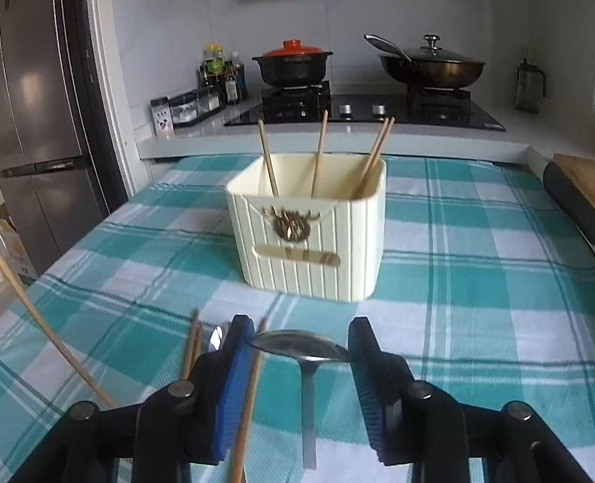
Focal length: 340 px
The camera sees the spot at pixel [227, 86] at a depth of 1.19 meters.
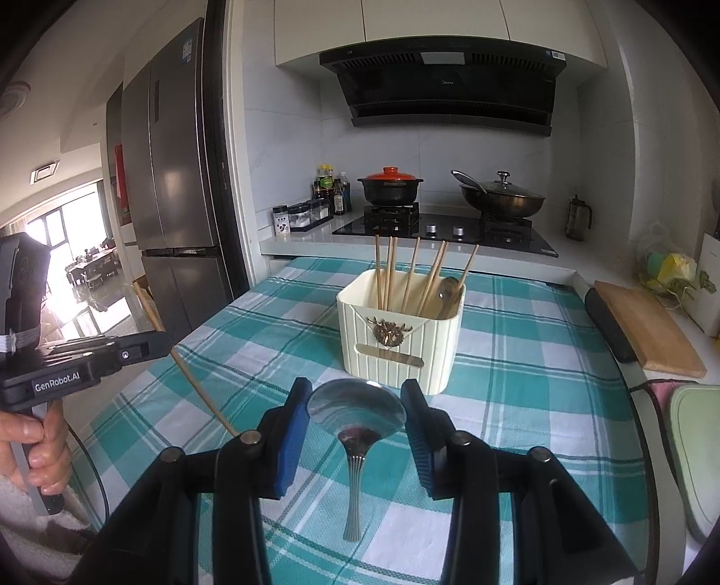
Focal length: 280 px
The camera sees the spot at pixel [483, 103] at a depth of 0.78 meters.
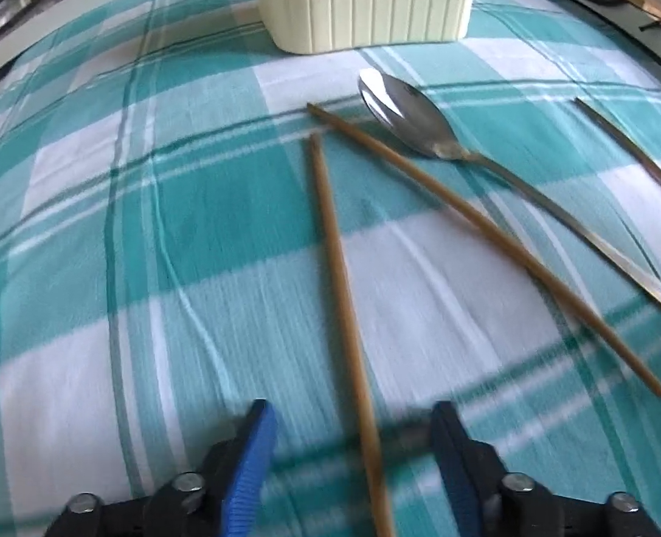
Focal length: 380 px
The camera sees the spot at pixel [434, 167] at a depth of 0.18 meters.
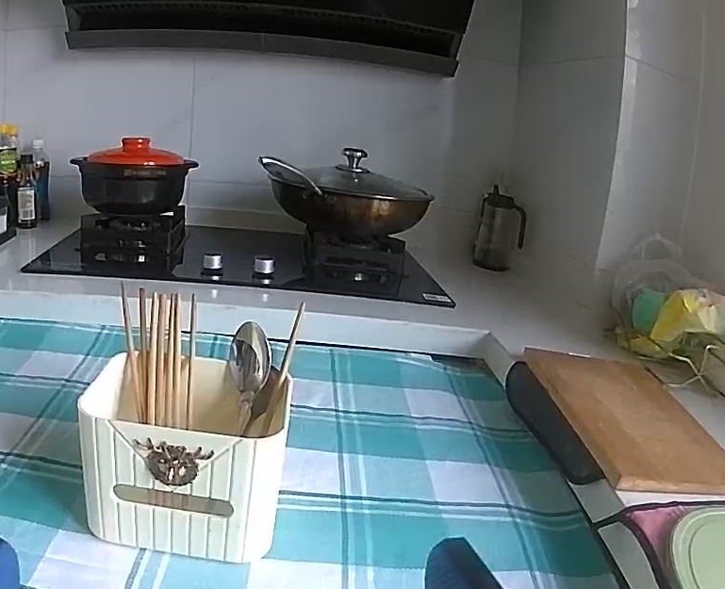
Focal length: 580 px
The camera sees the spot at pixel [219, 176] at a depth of 1.36 meters.
